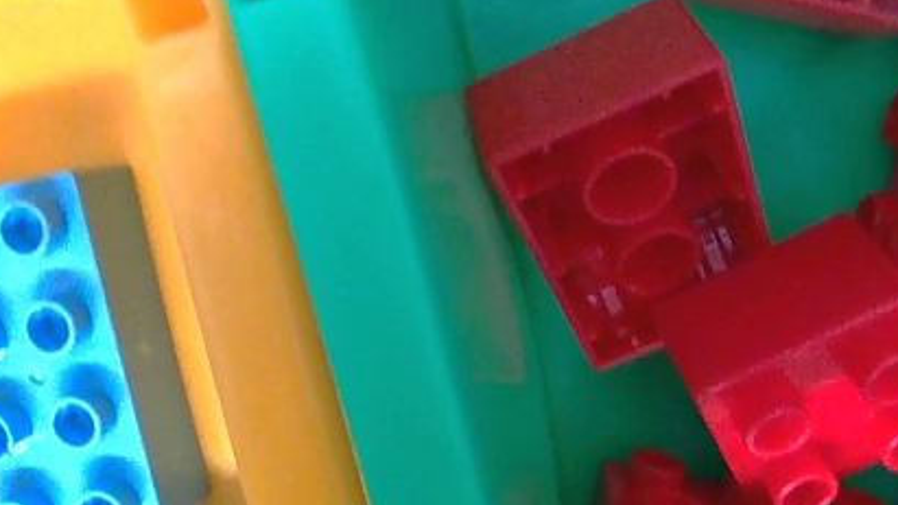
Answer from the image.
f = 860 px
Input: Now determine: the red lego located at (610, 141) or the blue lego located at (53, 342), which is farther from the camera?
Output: the blue lego
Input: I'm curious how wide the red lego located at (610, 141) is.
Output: about 32 mm
